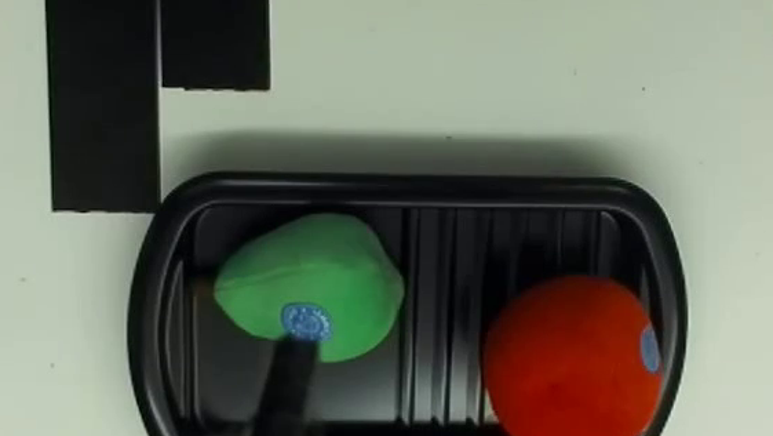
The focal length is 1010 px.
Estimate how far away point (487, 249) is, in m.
0.486
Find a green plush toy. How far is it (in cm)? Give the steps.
Pixel: (312, 278)
Opposite edges: (250, 333), (383, 250)
Size in pixels = √((383 - 250)² + (333 - 250)²) = 157 px
Physical size ≈ 7.2 cm
Distance from the camera = focal length · physical size / size in pixels = 1010 · 7.2 / 157 = 46.3 cm
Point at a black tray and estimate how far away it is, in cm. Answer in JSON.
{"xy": [482, 236], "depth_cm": 48.4}
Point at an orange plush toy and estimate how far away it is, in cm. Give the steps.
Pixel: (569, 360)
Opposite edges: (485, 384), (659, 349)
Size in pixels = √((659 - 485)² + (384 - 349)²) = 177 px
Physical size ≈ 7.7 cm
Distance from the camera = focal length · physical size / size in pixels = 1010 · 7.7 / 177 = 43.9 cm
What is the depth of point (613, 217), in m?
0.473
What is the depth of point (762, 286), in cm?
50.6
